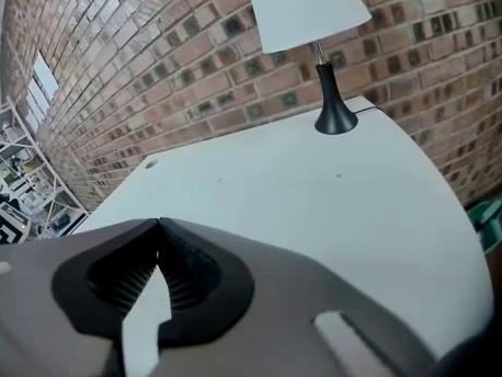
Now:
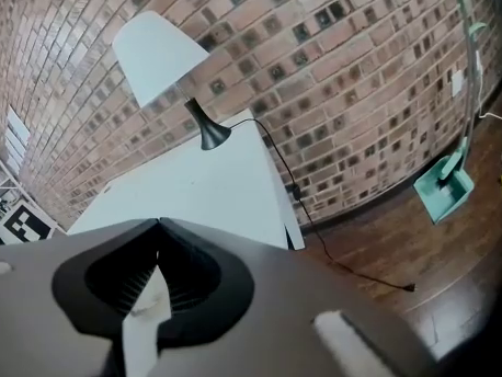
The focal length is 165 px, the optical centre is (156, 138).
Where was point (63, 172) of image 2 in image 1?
[90, 136]
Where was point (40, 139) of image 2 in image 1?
[69, 94]
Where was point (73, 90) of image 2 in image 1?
[132, 30]
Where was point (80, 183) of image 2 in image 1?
[109, 151]
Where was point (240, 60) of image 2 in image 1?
[365, 38]
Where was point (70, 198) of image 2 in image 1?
[91, 167]
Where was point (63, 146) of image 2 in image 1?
[98, 104]
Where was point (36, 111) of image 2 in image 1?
[71, 57]
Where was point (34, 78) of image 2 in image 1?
[77, 15]
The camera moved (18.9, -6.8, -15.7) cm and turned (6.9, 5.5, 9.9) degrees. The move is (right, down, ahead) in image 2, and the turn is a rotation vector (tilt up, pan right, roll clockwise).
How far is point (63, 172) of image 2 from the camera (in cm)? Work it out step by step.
In image 1: (90, 136)
Lens distortion: too large to triangulate
Estimated depth ≈ 112.9 cm
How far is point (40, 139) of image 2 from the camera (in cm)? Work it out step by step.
In image 1: (69, 94)
Lens distortion: too large to triangulate
Estimated depth ≈ 104.5 cm
